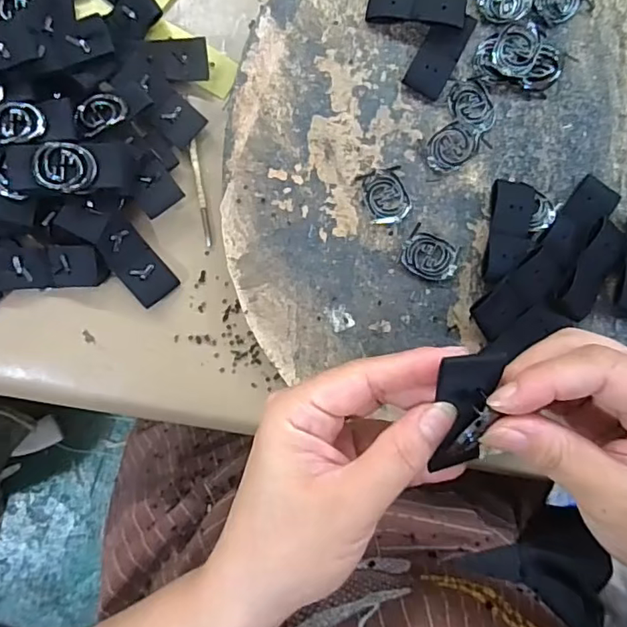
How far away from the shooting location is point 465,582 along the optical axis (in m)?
0.31

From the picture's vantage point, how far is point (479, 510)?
0.39 metres

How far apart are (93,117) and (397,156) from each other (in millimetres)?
182

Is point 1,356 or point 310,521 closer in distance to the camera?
point 310,521

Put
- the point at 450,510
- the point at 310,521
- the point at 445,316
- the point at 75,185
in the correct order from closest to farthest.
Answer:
the point at 310,521
the point at 75,185
the point at 445,316
the point at 450,510

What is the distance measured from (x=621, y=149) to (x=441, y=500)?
0.26 metres

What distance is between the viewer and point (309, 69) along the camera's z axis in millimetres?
325

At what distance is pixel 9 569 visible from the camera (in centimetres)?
101.0

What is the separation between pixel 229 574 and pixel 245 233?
0.18 m

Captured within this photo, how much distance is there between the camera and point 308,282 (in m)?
0.32

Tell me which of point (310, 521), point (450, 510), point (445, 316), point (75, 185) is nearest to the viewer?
point (310, 521)

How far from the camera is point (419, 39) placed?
0.33 meters

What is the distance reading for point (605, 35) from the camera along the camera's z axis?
341 millimetres

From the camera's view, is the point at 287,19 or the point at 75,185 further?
the point at 287,19

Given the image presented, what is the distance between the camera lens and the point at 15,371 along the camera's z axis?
1.047 feet

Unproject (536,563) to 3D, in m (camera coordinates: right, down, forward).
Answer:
(0.160, 0.176, 0.397)

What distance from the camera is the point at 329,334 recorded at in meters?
0.32

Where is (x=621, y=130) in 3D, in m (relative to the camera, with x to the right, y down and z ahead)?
(0.199, -0.119, 0.337)

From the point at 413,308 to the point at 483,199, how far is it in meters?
0.08

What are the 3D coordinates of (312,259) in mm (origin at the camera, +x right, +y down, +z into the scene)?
(-1, -34, 320)

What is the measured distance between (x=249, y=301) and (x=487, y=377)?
0.15m

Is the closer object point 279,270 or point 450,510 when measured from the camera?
point 279,270

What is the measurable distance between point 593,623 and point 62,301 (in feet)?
1.52
